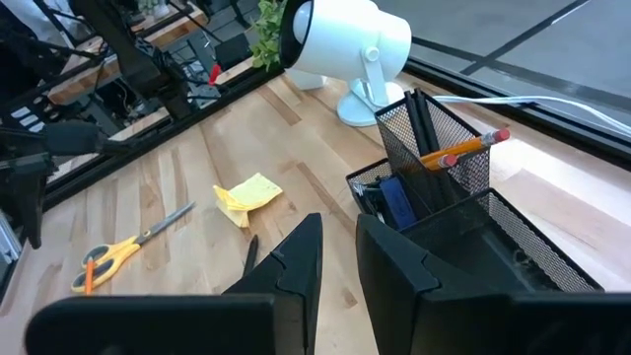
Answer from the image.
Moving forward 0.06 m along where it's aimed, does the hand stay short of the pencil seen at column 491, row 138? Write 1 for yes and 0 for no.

1

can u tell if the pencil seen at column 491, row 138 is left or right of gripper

right

